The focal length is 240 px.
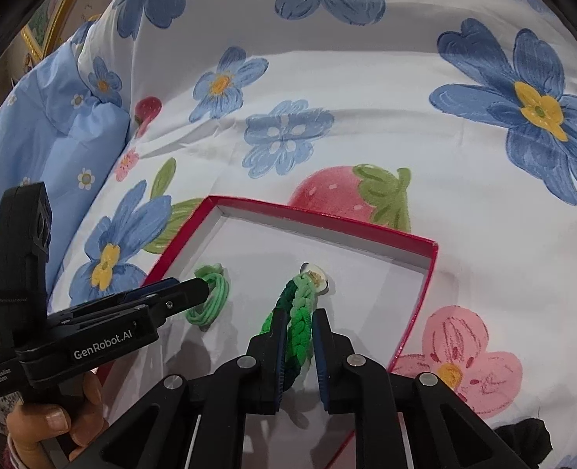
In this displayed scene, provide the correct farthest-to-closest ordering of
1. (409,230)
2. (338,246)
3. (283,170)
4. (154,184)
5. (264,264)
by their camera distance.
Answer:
(154,184), (283,170), (264,264), (338,246), (409,230)

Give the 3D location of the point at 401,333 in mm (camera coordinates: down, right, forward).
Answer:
(53, 62, 113)

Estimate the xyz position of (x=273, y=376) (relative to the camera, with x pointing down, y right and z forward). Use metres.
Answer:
(0.047, -0.005, 0.071)

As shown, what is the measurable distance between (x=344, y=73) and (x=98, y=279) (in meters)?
0.432

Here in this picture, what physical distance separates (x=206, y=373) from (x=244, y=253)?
0.101 meters

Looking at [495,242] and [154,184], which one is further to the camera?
[154,184]

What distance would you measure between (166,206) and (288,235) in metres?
0.182

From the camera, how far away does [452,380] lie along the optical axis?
0.085 meters

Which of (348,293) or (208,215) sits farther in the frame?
(208,215)

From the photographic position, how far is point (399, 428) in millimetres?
44

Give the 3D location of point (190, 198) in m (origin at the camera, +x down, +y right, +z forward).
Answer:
(-0.044, -0.115, 0.266)

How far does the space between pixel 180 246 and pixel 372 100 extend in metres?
0.241

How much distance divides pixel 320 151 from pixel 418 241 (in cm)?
13.4

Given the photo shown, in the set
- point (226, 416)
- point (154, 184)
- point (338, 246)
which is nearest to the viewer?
point (226, 416)

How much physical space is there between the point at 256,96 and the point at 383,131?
176 mm

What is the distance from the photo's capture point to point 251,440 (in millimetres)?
103

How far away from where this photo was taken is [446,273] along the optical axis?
11.8cm

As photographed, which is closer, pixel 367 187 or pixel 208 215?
pixel 367 187

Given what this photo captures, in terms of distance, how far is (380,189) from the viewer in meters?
0.158

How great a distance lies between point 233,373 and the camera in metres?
0.069

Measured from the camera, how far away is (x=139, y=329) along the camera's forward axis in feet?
0.303

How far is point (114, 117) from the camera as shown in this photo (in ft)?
1.372

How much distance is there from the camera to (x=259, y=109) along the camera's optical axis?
26.7cm
